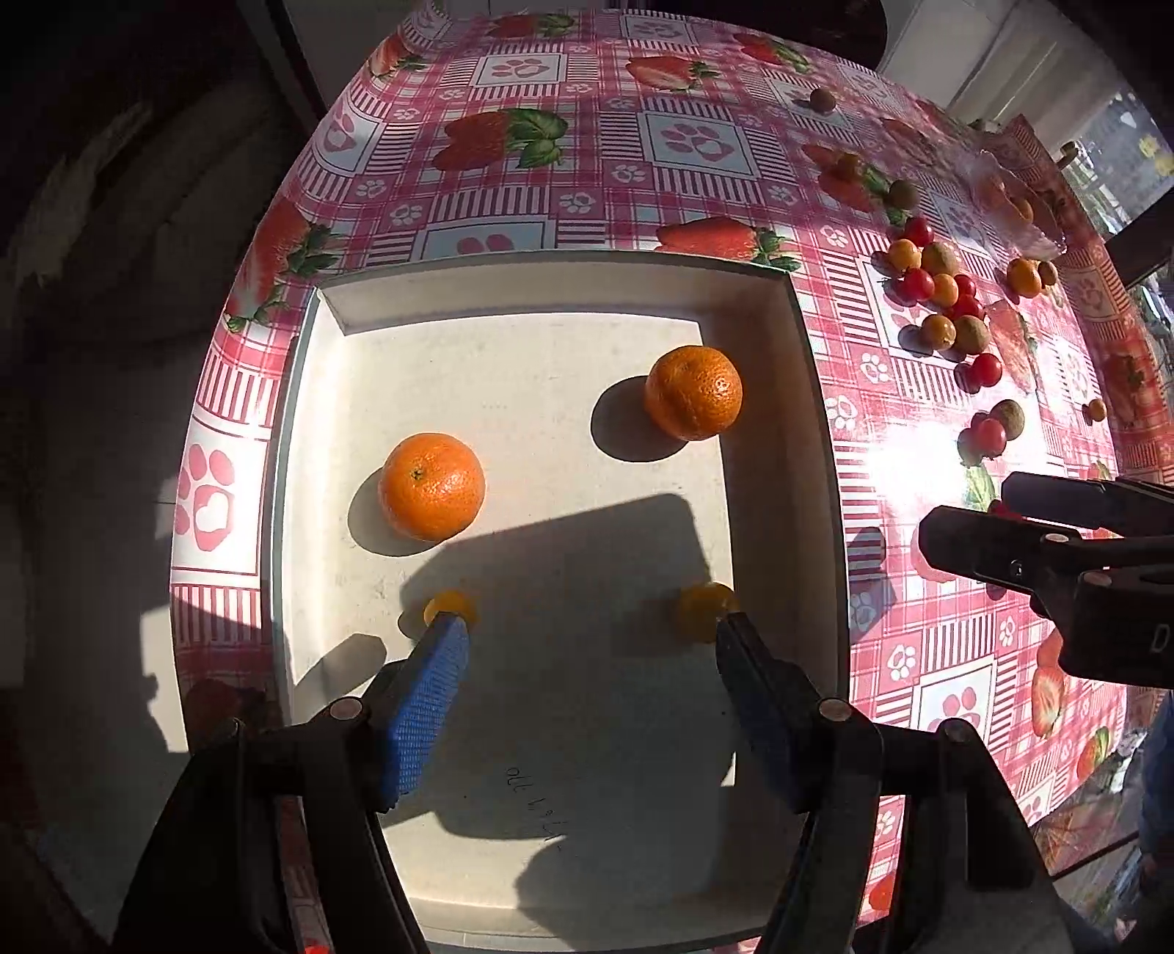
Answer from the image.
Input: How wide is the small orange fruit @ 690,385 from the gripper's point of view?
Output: 3.7 centimetres
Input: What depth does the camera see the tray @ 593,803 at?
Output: 15.8 centimetres
